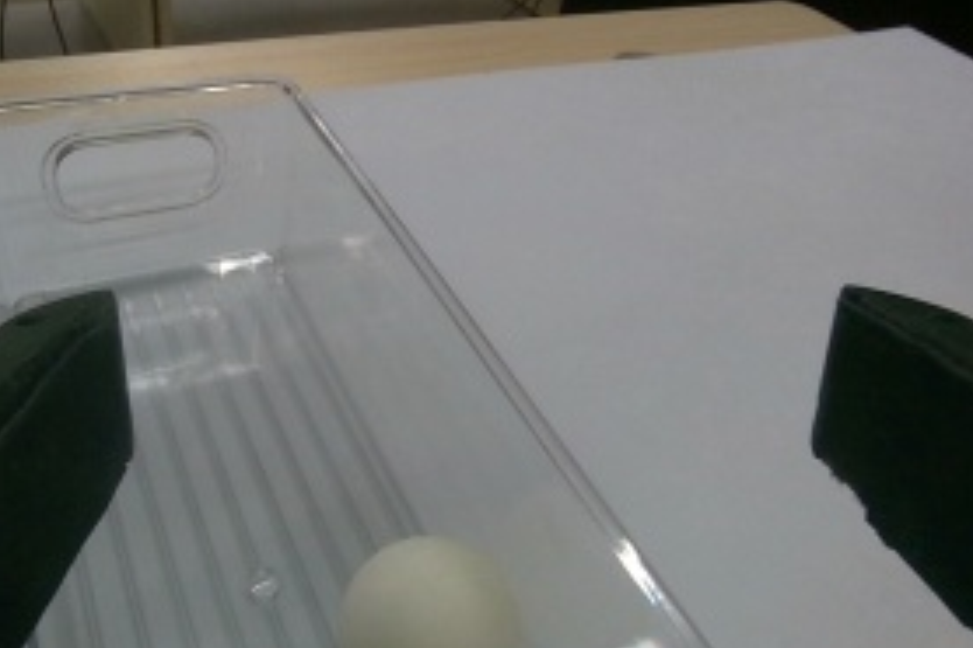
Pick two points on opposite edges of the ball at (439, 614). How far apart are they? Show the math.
True size ≈ 3.7 cm
Opposite edges: (344, 614), (516, 614)
Apparent size = 516 - 344 = 172 px
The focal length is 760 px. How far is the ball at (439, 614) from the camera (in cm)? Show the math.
Depth = focal length · true size / apparent size = 760 · 3.7 / 172 = 16.3 cm
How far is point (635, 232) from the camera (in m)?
0.34
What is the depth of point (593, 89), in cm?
43.4
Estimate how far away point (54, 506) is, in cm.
7.2
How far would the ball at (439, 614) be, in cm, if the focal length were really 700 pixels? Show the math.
Depth = focal length · true size / apparent size = 700 · 3.7 / 172 = 15.1 cm
